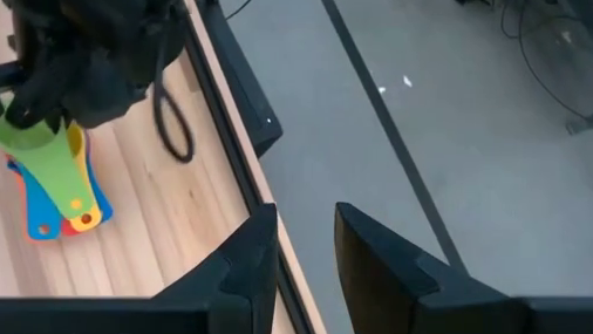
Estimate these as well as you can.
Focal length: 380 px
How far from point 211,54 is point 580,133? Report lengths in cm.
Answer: 249.0 centimetres
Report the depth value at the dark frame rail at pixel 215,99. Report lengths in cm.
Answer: 54.2 centimetres
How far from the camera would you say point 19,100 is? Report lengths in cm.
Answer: 29.5 centimetres
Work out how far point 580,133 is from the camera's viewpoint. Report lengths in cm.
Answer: 229.6 centimetres
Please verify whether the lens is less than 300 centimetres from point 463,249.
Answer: yes
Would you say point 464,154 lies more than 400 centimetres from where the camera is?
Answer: no
